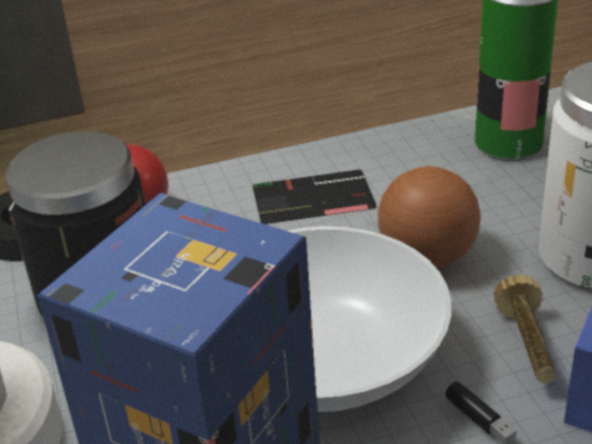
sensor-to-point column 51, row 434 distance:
496 millimeters
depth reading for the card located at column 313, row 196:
694 millimeters
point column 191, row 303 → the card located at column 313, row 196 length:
396 millimeters
